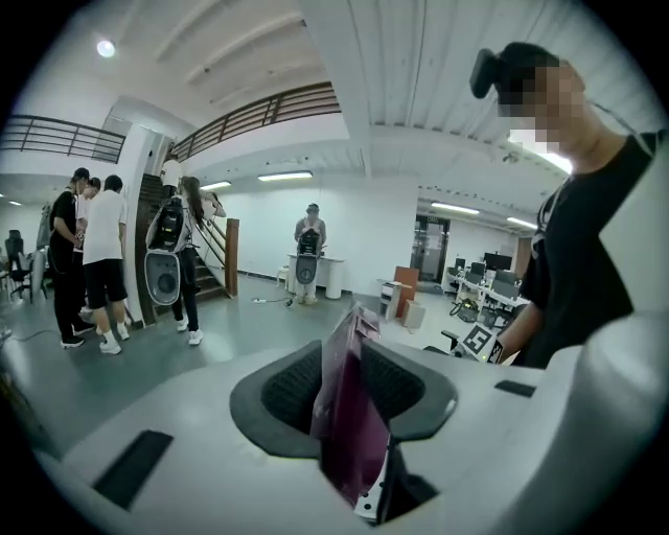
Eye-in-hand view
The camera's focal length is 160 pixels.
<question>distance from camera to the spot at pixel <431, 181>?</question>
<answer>about 2.84 m</answer>
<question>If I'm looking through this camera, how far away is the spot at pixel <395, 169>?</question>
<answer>about 2.68 m</answer>
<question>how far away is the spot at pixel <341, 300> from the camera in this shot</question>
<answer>about 2.87 m</answer>
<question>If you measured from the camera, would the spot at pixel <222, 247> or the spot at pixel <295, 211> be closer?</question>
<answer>the spot at pixel <222, 247></answer>
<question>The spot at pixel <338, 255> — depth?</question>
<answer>about 3.18 m</answer>
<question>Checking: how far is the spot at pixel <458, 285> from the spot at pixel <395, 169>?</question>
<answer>about 4.21 m</answer>
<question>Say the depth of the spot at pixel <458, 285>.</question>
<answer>about 4.45 m</answer>
